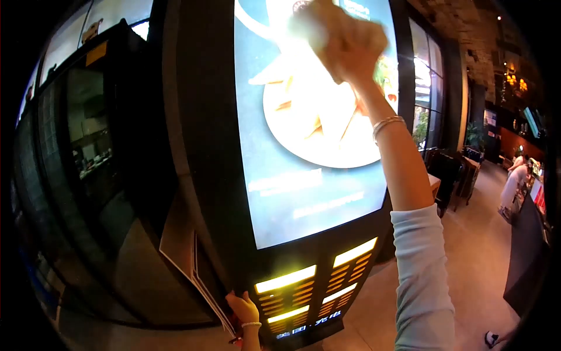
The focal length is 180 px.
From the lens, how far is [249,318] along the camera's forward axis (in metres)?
0.378

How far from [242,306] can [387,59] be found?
28.35 inches

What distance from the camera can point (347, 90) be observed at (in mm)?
290

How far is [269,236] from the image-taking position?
367 millimetres

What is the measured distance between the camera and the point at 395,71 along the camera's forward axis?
318mm

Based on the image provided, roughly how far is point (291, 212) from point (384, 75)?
0.380 metres

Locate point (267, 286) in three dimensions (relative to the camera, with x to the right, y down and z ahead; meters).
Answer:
(-0.049, 0.298, 0.441)

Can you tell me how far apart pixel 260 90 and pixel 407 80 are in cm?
39.6

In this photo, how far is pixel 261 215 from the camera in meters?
0.342

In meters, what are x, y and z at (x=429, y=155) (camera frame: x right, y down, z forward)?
(2.463, -0.424, 2.295)

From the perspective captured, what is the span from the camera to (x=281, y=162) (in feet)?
1.051

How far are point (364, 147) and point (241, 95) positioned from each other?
0.903ft

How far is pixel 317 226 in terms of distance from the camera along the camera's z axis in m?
0.417

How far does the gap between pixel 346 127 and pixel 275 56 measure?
19.1 cm

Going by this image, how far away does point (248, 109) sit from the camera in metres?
0.254

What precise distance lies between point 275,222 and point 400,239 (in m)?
0.246

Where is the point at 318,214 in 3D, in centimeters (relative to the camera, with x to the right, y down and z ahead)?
(7.6, 7.7, 40.2)

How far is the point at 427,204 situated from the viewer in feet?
0.581
